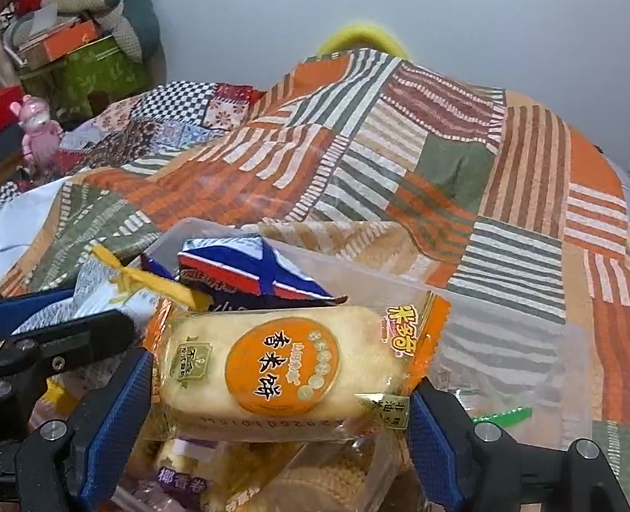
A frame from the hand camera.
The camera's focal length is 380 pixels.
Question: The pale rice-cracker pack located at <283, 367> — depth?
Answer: 9.3 centimetres

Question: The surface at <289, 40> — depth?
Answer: 132.4 centimetres

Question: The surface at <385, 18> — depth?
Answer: 117.4 centimetres

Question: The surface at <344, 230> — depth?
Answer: 36.1 centimetres

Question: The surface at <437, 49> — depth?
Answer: 120.4 centimetres

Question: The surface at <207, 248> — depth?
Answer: 17.0 centimetres

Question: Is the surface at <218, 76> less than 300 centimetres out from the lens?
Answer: Yes

